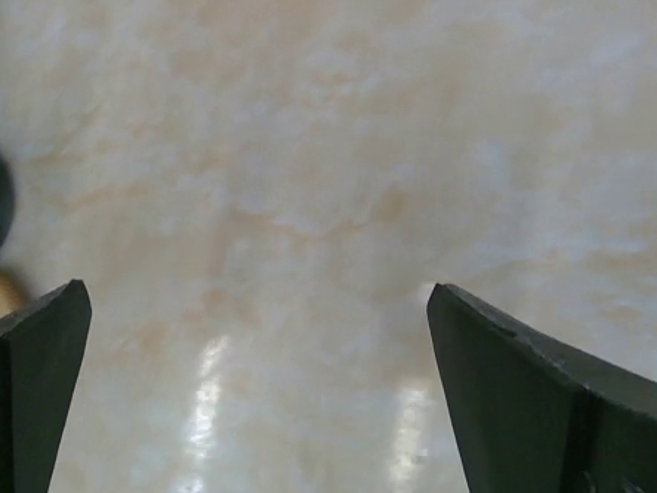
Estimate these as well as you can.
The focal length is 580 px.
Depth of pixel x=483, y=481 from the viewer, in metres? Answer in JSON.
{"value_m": 0.12}

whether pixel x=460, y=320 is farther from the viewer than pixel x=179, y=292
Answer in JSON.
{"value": false}

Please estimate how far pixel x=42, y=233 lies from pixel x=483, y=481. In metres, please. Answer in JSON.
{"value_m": 0.34}

